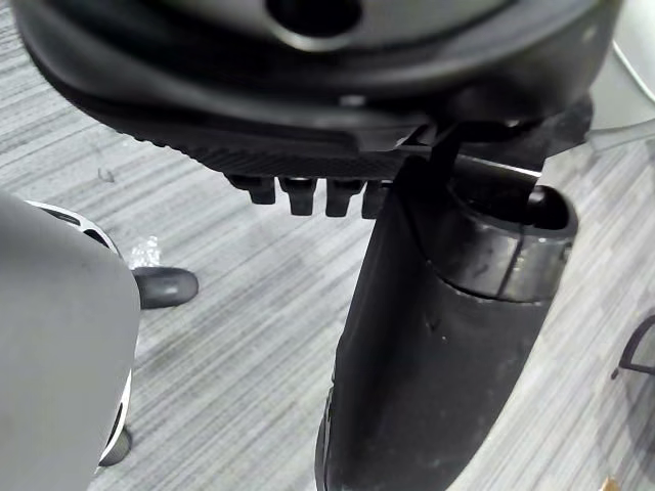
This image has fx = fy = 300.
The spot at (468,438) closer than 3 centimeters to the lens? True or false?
False.
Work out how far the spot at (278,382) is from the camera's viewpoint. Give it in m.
0.625
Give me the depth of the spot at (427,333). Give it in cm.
6.5
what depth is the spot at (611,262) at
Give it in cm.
108.0
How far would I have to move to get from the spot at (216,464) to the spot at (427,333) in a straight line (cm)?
67.8
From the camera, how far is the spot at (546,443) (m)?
0.942
